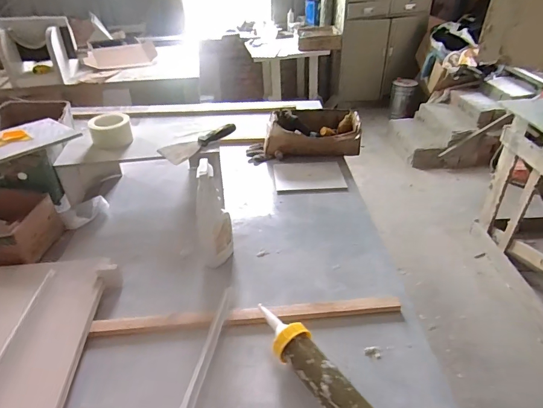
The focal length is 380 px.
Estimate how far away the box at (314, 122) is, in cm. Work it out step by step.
Edges: (266, 132), (361, 132)
Real span across the view ≈ 31.5 cm
Span in pixels = 361 − 266 = 95 px
Depth = focal length × real span ÷ span in pixels = 380 × 31.5 ÷ 95 = 126.0 cm
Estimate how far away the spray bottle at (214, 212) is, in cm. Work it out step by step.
Edges: (206, 158), (218, 266)
Real span across the view ≈ 22.4 cm
Span in pixels = √((218 − 206)² + (266 − 158)²) = 109 px
Depth = focal length × real span ÷ span in pixels = 380 × 22.4 ÷ 109 = 78.1 cm
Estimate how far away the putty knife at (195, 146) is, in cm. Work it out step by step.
Edges: (159, 154), (236, 126)
Real span across the view ≈ 21.1 cm
Span in pixels = √((236 − 159)² + (154 − 126)²) = 82 px
Depth = focal length × real span ÷ span in pixels = 380 × 21.1 ÷ 82 = 97.8 cm
